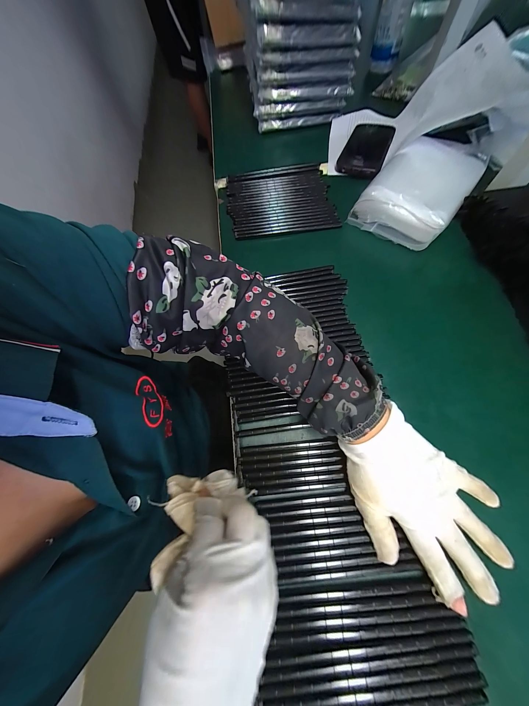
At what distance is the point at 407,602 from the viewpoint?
0.619ft

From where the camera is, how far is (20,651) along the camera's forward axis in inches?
4.65

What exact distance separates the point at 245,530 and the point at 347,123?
74.1 centimetres

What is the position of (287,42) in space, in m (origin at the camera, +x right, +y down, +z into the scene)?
(0.042, -0.564, 0.404)

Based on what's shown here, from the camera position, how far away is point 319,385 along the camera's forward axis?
0.190 metres

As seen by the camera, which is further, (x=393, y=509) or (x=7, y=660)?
(x=393, y=509)

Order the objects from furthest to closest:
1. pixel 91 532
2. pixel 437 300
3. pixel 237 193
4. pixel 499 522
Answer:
pixel 237 193 → pixel 437 300 → pixel 499 522 → pixel 91 532

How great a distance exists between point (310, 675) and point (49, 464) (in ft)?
0.832

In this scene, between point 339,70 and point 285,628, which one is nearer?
point 285,628

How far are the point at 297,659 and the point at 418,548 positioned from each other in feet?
0.435

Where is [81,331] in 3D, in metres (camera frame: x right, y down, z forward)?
(-0.120, -0.014, 0.146)

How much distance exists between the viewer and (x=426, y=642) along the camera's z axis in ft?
0.588

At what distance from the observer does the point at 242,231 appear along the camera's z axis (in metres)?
0.371

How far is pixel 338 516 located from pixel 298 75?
75.1 cm

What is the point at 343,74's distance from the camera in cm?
45.3

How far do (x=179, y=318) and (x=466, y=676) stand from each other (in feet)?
1.159

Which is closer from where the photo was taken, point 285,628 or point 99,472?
point 99,472

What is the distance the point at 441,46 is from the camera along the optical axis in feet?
1.356

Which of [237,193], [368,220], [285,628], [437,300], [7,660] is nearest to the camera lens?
[7,660]

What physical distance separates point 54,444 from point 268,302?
0.169 meters

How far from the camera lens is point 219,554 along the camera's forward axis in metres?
0.144

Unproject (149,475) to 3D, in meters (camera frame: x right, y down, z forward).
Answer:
(-0.102, 0.107, 0.196)

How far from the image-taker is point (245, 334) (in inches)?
7.18
